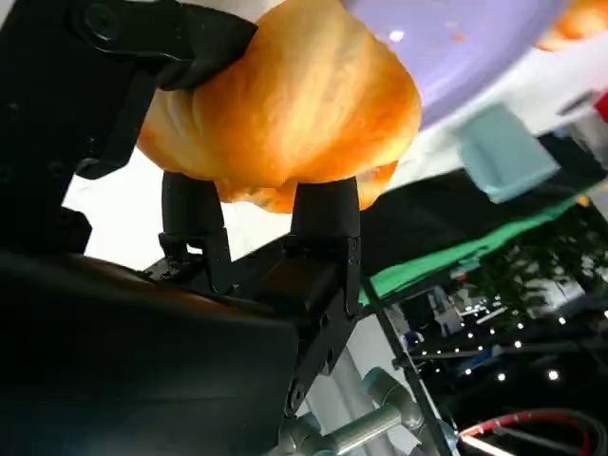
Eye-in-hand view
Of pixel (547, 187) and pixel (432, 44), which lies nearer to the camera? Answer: pixel (432, 44)
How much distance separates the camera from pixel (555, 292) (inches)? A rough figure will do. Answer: 160
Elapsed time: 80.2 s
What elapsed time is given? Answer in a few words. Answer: 80.2 seconds
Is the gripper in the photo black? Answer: Yes, the gripper is black.
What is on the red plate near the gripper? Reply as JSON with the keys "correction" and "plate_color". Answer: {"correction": "The plate is not red; it is light purple.", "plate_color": "light purple"}
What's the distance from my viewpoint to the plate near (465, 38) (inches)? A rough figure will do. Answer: 11
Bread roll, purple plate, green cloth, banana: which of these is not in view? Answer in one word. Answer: Banana
